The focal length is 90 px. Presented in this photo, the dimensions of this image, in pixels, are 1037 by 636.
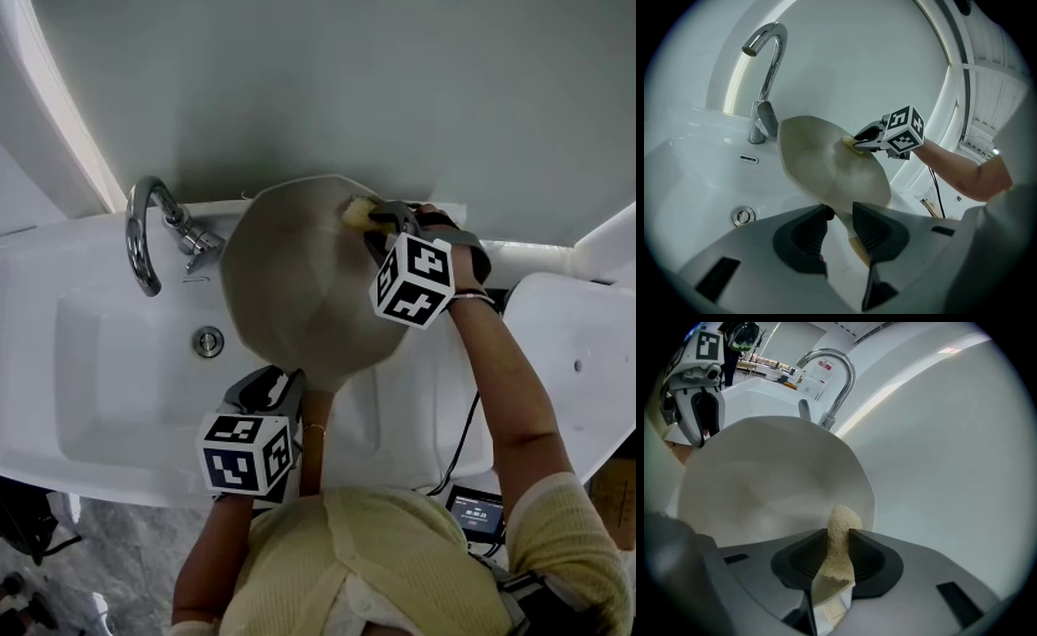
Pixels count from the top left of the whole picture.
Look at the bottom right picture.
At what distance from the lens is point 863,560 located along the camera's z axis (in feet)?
0.245

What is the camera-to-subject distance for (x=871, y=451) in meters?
0.353

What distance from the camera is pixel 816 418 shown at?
0.431m

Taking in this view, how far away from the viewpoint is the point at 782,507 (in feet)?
0.547

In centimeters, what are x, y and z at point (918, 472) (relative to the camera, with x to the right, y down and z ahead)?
(22.0, -3.0, 21.1)

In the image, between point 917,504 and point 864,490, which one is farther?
point 917,504

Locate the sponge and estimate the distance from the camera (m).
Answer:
(841, 523), 0.117 m

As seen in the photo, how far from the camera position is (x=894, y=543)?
2.40 inches

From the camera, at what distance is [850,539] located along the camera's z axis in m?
0.101

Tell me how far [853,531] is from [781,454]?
204 millimetres

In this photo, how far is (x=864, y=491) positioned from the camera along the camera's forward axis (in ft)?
0.554

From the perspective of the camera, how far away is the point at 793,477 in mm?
194

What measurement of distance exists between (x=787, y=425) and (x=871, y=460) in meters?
0.299

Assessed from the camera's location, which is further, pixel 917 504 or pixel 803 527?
pixel 917 504

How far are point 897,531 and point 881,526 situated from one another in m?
0.051

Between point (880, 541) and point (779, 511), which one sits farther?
point (779, 511)

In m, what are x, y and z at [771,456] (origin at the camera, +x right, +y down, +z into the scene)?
(-0.146, -0.057, 0.173)

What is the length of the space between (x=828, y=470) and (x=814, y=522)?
11.7 cm
